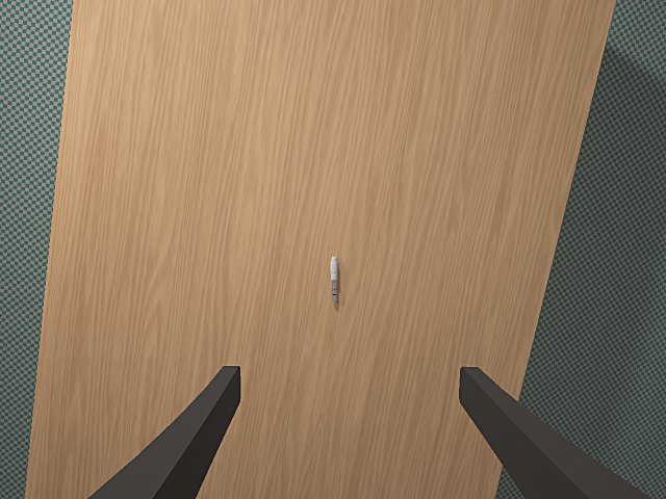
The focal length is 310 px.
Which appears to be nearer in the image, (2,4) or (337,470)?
(337,470)

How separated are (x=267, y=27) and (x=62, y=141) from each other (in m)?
0.30

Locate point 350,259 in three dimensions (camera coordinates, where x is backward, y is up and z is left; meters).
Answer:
(-0.423, -0.014, -0.024)

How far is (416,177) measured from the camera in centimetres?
41.6

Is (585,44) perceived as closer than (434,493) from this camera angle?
Yes

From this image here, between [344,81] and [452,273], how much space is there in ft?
0.98

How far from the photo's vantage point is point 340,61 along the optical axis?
397mm

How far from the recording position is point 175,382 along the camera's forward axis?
0.43 m

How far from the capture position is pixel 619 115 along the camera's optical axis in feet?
3.80

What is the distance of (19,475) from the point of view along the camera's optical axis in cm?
118.0

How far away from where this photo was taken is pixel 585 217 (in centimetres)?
119.0

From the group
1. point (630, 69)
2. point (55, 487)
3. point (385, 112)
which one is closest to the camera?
point (385, 112)

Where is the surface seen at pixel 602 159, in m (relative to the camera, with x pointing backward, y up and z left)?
(-1.171, 0.344, -1.029)

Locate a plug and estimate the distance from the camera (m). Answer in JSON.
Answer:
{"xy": [334, 278], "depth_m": 0.414}

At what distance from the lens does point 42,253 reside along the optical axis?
1.10 meters

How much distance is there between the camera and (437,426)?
453 millimetres

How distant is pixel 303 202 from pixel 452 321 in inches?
10.63

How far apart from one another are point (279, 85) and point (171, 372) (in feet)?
1.36
